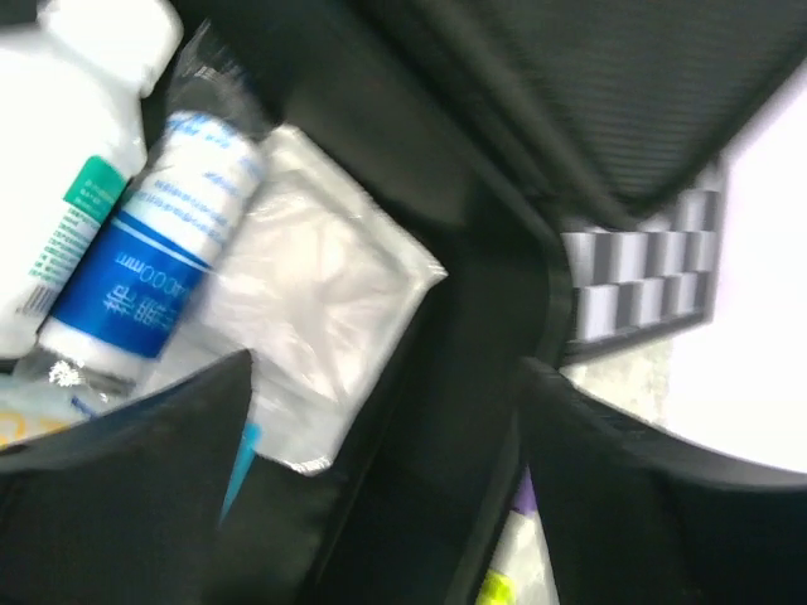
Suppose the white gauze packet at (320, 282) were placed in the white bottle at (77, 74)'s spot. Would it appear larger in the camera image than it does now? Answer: Yes.
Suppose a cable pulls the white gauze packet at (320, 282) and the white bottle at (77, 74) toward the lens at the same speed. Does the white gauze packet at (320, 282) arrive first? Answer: No.
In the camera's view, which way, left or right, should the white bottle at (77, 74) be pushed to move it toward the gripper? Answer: Right.
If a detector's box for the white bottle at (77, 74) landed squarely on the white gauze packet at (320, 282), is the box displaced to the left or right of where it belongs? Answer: Right.
